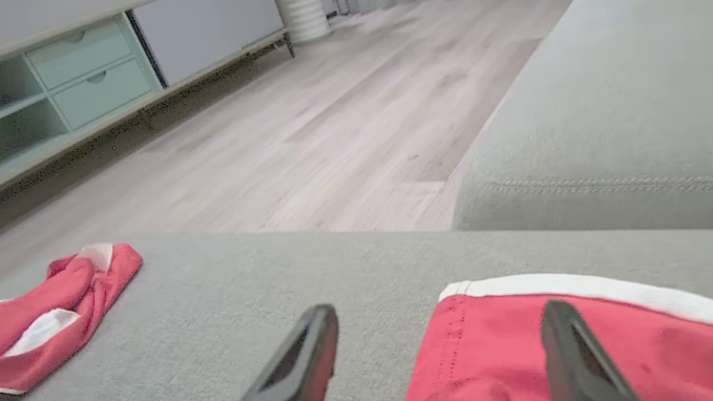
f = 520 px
Does pixel (496, 332) lie beyond 0.11 meters of the camera? Return a boolean.
Answer: true
If I'm looking through this camera, how far away is pixel (553, 225)?
Answer: 0.474 meters
Which of pixel (689, 82) and pixel (85, 152) is at the greater distance from the camera?
Answer: pixel (85, 152)
checking depth order, pixel (484, 186) or pixel (83, 3) nearer the camera?
Answer: pixel (484, 186)
From this vantage point, how far off is pixel (141, 114)?
Answer: 2.666 meters
